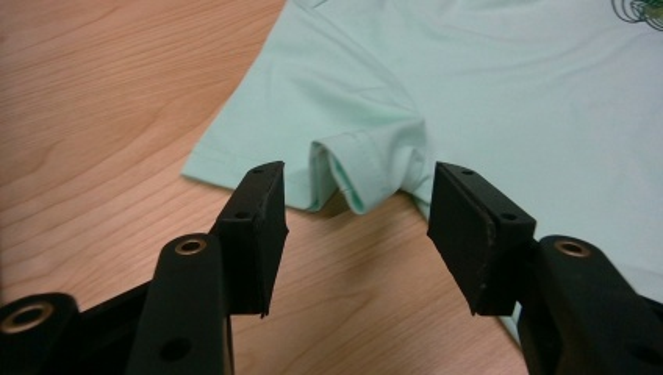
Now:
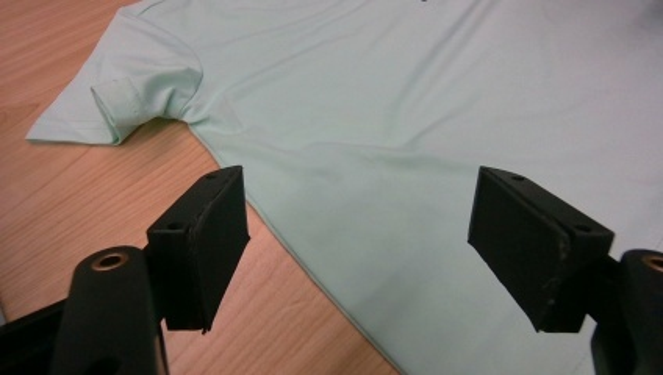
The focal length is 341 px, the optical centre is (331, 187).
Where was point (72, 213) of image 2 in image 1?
[73, 66]
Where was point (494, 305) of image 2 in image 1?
hidden
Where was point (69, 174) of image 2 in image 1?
[80, 33]
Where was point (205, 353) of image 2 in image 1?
[157, 210]
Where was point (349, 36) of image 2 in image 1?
out of view
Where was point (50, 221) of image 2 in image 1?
[51, 68]
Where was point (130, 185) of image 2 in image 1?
[133, 54]
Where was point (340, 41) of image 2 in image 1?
out of view
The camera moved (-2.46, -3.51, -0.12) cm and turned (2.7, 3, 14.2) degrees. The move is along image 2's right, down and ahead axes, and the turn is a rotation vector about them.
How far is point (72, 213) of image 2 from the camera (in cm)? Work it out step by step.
In image 1: (73, 66)
Lens distortion: small
With the camera's turn undone = (73, 66) rotated by (-2.7, -3, -14.2) degrees = (26, 150)
Disparity in y = 150 − 213 = -63 px
Pixels from centre = 150 − 187 = -37 px
Depth = (focal length × move down − pixels from centre × move ahead) ÷ disparity = (341 × (-3.51) − (-37) × (-0.12)) ÷ (-63) = (-1196.91 − 4.44) ÷ (-63) = -1201.35 ÷ (-63) = 19.1 cm
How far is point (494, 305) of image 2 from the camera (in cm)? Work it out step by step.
In image 1: hidden, so can't triangulate
Depth by eye ≈ 14.8 cm
